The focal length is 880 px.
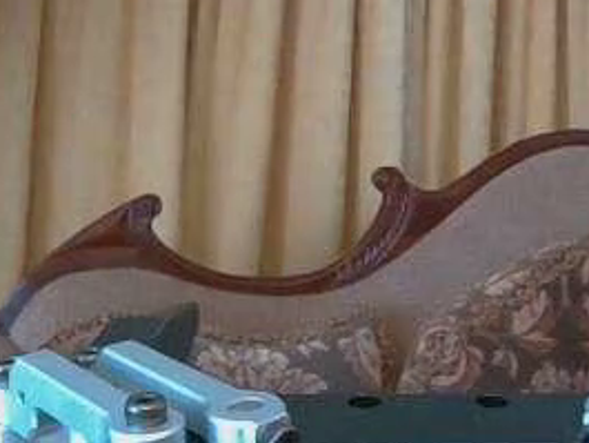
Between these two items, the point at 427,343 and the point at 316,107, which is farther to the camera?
the point at 316,107

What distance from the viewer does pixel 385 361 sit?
1.909 meters

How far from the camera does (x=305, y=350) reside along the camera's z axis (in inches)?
72.98

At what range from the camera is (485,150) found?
262.9 centimetres

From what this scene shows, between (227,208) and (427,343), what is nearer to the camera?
(427,343)

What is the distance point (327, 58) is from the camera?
253.3 centimetres

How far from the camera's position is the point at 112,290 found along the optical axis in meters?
1.941

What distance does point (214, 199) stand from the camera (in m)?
2.565

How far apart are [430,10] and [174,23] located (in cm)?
77.3

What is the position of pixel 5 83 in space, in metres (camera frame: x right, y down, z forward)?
(-0.782, -0.378, 2.413)

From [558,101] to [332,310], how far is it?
46.93 inches

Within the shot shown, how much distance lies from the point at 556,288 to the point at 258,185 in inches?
38.58

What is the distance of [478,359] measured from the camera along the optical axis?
1824mm

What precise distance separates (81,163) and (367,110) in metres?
0.829

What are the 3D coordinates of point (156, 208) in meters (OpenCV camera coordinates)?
(-0.307, -0.034, 2.013)

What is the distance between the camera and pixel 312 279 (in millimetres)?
2072

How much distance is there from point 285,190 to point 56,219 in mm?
644

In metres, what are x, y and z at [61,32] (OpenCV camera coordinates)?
(-0.643, -0.525, 2.431)

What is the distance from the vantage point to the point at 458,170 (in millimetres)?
2648

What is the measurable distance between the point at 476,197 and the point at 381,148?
516mm
